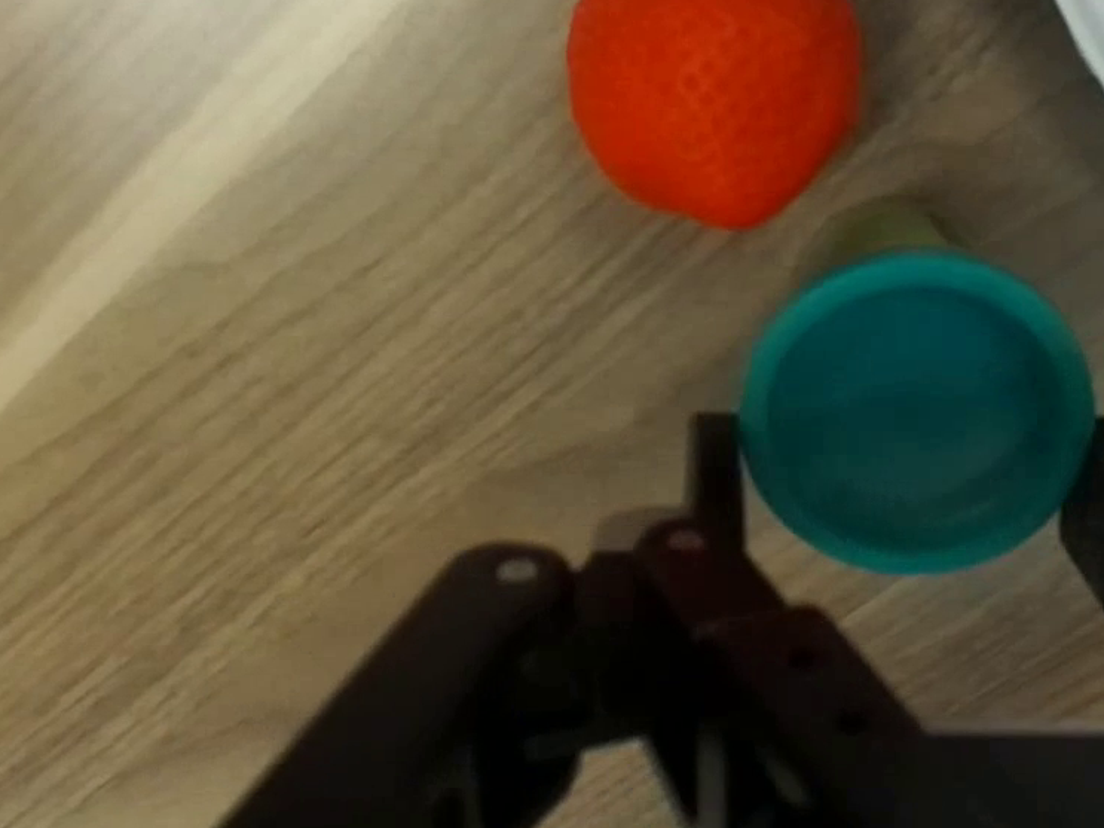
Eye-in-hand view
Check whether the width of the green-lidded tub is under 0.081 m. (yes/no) Yes.
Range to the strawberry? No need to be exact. About 0.15 m.
